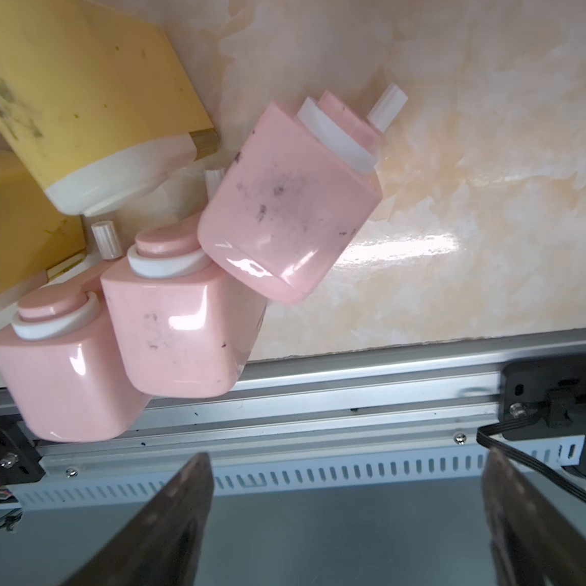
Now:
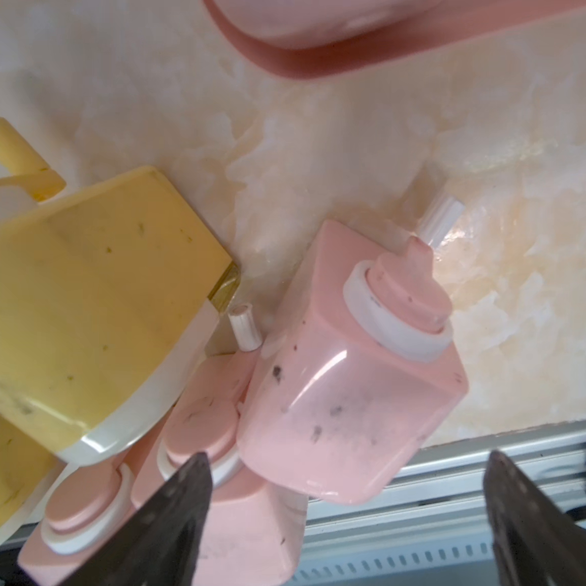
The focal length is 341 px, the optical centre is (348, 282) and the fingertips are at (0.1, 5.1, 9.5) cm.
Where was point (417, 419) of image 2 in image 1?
[339, 211]
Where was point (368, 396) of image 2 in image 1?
[304, 180]
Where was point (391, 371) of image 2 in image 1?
[323, 159]
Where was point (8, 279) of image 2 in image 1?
[44, 21]
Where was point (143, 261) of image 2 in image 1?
[143, 73]
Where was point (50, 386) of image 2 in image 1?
[59, 117]
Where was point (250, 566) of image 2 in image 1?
[192, 365]
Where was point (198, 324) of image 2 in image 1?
[178, 141]
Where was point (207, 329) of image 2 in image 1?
[185, 151]
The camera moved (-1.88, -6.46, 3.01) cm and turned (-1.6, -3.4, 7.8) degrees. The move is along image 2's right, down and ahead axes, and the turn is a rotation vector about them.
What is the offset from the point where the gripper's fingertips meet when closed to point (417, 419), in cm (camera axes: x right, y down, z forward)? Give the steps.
In image 1: (339, 211)
Lens distortion: small
With the camera's turn undone = (339, 211) rotated by (1.6, 3.4, -7.8) degrees = (349, 202)
Disparity in y = 202 − 419 = -217 px
Pixels from centre = 202 − 282 = -80 px
Depth = (focal length × move down − pixels from centre × move ahead) ÷ disparity = (341 × (-6.46) − (-80) × 3.01) ÷ (-217) = (-2202.86 − (-240.8)) ÷ (-217) = -1962.06 ÷ (-217) = 9.0 cm
Right of the camera ≈ 1.8 cm
Down from the camera ≈ 3.4 cm
From the fingertips = (right, down, depth) − fingertips = (1.8, 3.4, 9.0) − (0.1, 5.1, 9.5) = (1.7, -1.7, -0.5) cm
Between the fingers? maybe
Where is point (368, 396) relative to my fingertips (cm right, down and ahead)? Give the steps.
In image 1: (304, 180)
Lens distortion: small
With the camera's turn undone = (304, 180) rotated by (1.6, 3.4, -7.8) degrees = (310, 176)
Disparity in y = 176 − 396 = -220 px
Pixels from centre = 176 − 282 = -106 px
Depth = (focal length × move down − pixels from centre × move ahead) ÷ disparity = (341 × (-6.46) − (-106) × 3.01) ÷ (-220) = (-2202.86 − (-319.06)) ÷ (-220) = -1883.8 ÷ (-220) = 8.6 cm
Right of the camera ≈ 0.5 cm
Down from the camera ≈ 2.7 cm
From the fingertips = (right, down, depth) − fingertips = (0.5, 2.7, 8.6) − (0.1, 5.1, 9.5) = (0.4, -2.4, -0.9) cm
Between the fingers? no
